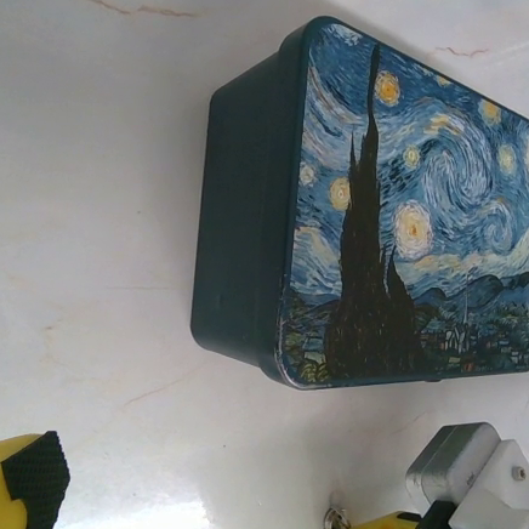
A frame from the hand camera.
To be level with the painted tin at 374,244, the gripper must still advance 10 centimetres.
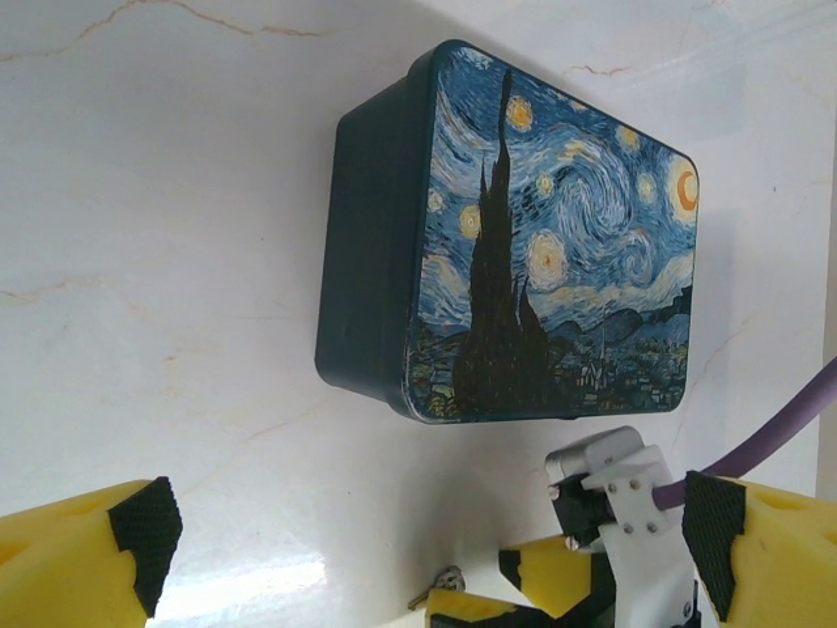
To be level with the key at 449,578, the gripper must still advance 11 centimetres.
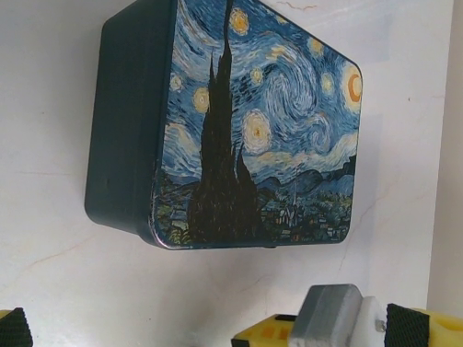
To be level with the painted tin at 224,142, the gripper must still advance 10 centimetres.
